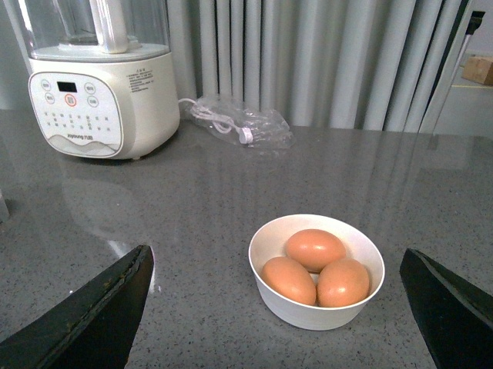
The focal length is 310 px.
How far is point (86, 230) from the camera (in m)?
0.368
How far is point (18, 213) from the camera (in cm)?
39.5
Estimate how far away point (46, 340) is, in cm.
6.0
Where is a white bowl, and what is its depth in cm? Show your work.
Location: (267, 242)
Edges: (268, 223), (358, 312)
Span in the image = √((358 − 268)² + (312 − 223)²) = 127 px
Physical span ≈ 11.3 cm
Distance = focal length × physical span ÷ span in the image = 310 × 11.3 ÷ 127 = 27.6 cm
